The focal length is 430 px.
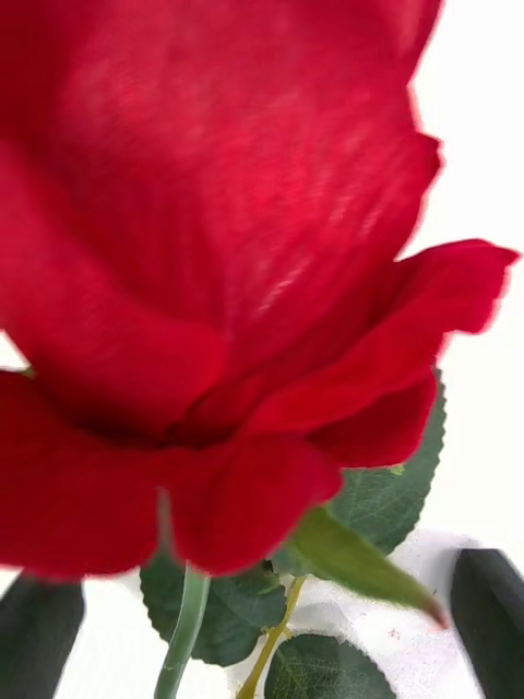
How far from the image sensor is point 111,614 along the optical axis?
117 mm

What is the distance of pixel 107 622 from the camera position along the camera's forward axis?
0.12 meters

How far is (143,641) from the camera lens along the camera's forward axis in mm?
117

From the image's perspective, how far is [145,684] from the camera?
0.12 meters

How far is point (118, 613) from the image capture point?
0.12 m

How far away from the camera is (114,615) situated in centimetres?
11.7

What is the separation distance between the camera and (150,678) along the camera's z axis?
0.389 ft

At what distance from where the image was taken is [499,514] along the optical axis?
0.10 meters

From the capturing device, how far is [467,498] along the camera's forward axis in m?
0.10
